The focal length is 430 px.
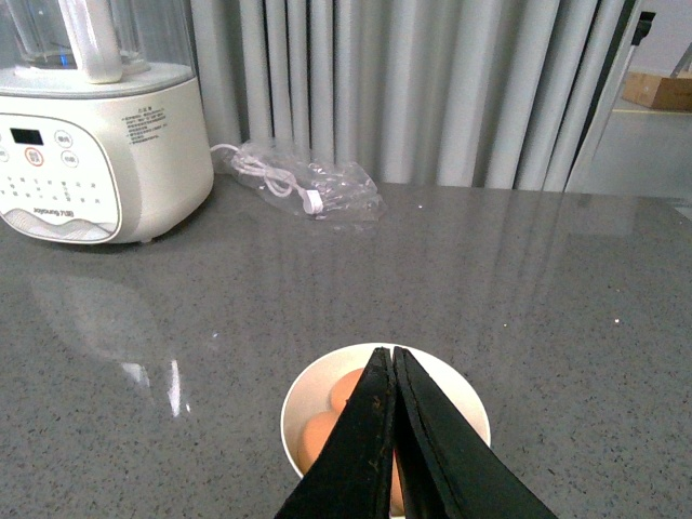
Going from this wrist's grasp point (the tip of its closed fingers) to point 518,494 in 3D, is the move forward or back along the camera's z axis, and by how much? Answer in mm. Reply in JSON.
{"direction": "back", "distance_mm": 41}

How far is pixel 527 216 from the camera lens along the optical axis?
0.591 metres

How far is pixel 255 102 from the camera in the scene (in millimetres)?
632

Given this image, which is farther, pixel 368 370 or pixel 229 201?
pixel 229 201

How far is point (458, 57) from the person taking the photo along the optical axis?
59.8 centimetres

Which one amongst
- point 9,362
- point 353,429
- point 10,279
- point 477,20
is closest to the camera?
point 353,429

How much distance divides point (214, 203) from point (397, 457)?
571mm

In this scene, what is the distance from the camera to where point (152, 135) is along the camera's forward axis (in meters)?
0.434

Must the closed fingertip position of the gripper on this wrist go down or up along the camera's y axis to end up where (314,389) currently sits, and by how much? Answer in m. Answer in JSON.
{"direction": "down", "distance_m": 0.057}

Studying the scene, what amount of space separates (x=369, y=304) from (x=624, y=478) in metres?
0.233

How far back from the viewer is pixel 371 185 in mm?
579

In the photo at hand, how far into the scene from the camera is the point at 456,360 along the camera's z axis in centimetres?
35.2

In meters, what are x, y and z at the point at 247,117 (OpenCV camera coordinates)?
(-0.155, -0.230, 0.669)

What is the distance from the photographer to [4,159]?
0.419 m

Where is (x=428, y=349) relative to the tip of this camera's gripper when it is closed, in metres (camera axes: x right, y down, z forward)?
(0.061, 0.049, 0.263)

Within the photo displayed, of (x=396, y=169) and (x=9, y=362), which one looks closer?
(x=9, y=362)

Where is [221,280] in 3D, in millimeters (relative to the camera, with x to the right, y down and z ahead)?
(-129, 16, 444)

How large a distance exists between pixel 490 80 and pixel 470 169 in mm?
132

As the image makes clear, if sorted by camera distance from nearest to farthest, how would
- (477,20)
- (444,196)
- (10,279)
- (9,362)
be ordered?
1. (9,362)
2. (10,279)
3. (477,20)
4. (444,196)

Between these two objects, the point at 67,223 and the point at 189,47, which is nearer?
the point at 67,223

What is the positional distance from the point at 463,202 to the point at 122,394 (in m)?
0.500

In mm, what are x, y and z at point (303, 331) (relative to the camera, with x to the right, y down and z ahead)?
(-38, 58, 378)

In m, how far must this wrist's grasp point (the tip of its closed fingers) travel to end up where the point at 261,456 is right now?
0.210

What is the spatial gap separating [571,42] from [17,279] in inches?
27.99

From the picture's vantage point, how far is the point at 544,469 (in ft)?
0.887

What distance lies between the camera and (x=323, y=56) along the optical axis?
586 millimetres

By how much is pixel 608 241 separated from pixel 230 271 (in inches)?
18.00
